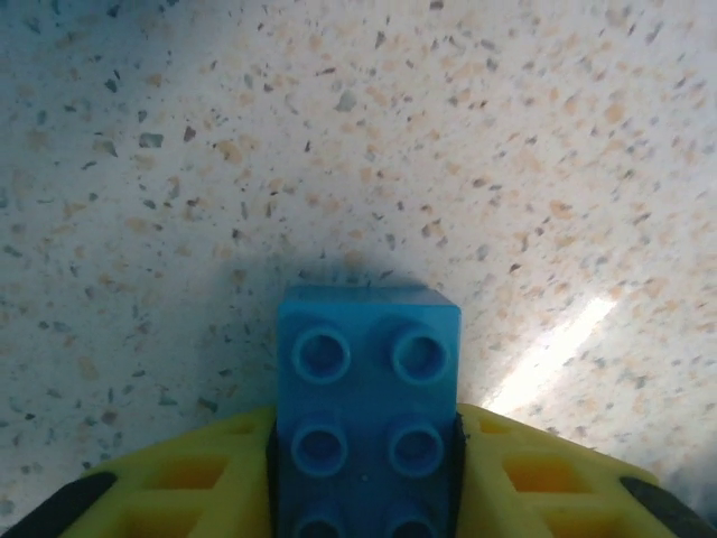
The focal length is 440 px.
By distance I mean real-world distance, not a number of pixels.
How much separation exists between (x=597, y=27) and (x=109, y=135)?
104mm

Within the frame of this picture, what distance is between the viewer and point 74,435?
9.2 cm

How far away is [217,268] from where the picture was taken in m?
0.091

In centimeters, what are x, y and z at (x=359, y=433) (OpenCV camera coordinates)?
(0.0, 3.0, 7.8)

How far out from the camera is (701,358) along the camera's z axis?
0.103 meters

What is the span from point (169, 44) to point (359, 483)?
0.092m

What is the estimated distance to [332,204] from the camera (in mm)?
92

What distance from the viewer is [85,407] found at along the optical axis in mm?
92

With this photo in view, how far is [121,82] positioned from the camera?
8.6cm

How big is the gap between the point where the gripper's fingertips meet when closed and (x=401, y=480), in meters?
0.016

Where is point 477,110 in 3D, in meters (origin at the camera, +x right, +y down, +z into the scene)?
(0.025, -0.034, 0.092)

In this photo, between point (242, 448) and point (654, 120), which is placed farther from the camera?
point (654, 120)

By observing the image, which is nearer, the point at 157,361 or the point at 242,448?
the point at 242,448

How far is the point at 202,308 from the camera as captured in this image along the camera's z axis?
92 mm

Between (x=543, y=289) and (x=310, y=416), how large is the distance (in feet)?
0.191

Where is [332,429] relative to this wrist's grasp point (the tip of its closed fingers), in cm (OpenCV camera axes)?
(-0.6, -0.7, -1.9)

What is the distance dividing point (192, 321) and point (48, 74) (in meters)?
0.056

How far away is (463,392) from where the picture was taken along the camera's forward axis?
0.099 metres

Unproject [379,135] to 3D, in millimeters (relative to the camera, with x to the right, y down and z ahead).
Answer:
(4, -28, 91)

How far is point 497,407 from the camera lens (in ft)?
0.327

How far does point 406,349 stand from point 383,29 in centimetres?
6.4

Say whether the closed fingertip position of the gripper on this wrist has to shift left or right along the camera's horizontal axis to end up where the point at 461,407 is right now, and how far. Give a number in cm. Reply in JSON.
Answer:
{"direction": "right", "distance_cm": 1.9}

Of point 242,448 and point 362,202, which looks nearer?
point 242,448

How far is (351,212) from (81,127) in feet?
0.185
